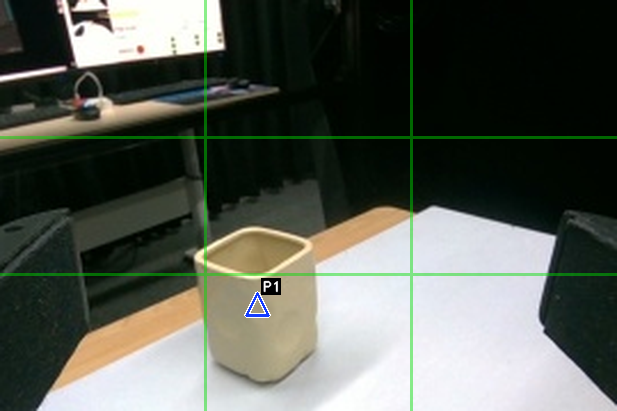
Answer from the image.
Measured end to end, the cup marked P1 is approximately 14 centimeters.
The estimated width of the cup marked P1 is 10 centimeters.
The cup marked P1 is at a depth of 38 centimeters.
